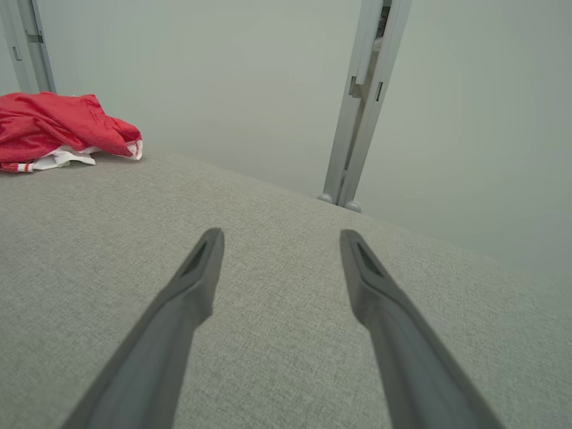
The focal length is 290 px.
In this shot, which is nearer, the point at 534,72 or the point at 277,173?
the point at 534,72

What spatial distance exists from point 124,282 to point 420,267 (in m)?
0.278

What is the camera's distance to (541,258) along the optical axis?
0.593 metres

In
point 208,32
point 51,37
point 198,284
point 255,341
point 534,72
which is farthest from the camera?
point 51,37

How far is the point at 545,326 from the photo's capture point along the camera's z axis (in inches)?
10.28

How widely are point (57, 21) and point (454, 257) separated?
46.41 inches

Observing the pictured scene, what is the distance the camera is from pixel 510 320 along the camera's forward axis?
260mm

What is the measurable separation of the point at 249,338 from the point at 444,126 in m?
0.544

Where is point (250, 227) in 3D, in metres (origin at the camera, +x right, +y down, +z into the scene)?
(-0.038, 0.014, 0.317)

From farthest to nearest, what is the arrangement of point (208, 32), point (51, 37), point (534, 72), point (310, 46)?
1. point (51, 37)
2. point (208, 32)
3. point (310, 46)
4. point (534, 72)

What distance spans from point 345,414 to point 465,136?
553 mm

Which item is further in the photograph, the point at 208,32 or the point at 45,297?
the point at 208,32

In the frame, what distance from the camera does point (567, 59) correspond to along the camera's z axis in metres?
0.451

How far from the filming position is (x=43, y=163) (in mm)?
378

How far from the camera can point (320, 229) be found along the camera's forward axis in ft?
1.116

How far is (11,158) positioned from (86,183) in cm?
10.5

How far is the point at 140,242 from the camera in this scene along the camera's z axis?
27.3 centimetres

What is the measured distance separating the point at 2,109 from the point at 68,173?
0.413 ft

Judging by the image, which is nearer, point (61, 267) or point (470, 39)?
point (61, 267)

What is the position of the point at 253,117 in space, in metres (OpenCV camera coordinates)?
(-0.078, -0.235, 0.708)

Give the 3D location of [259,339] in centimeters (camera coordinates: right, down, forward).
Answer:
(-1.8, 8.8, 20.5)

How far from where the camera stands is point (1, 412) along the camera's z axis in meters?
0.150

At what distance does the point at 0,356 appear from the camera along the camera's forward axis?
17.3 cm
